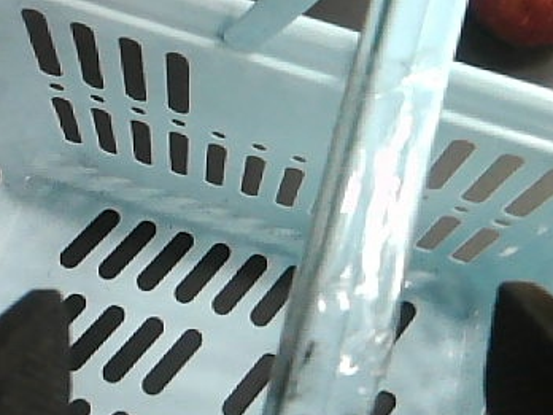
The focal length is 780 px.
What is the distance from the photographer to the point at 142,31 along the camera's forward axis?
0.240 m

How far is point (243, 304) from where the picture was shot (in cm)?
35.8

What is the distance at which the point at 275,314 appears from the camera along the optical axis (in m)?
0.356

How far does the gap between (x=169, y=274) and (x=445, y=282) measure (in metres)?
0.123

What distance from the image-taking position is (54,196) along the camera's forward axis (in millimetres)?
356

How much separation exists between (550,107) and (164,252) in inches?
7.54

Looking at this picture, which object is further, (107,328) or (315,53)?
(107,328)

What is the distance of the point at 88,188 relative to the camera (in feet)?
1.154

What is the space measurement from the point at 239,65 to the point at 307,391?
0.147 metres

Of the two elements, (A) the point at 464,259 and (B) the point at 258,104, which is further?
(A) the point at 464,259

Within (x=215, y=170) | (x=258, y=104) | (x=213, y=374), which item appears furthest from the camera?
(x=213, y=374)

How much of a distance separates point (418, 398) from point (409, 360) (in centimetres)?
1.6

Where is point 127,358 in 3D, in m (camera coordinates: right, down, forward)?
(-0.064, 0.065, 0.351)

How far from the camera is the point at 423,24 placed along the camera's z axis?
13.1 cm

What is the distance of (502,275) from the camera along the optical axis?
32.1 cm

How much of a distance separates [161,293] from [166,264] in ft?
0.042

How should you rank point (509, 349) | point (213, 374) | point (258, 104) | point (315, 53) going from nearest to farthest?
1. point (509, 349)
2. point (315, 53)
3. point (258, 104)
4. point (213, 374)

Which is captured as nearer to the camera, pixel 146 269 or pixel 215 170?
pixel 215 170

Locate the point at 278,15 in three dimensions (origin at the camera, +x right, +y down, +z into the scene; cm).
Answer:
(0.1, -5.0, 20.3)

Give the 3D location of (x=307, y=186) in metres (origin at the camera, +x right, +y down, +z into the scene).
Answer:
(0.013, -0.008, 0.310)

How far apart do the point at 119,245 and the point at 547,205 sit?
0.188 meters

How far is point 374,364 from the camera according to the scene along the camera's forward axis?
119 mm

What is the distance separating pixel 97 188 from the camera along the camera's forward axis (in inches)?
13.79
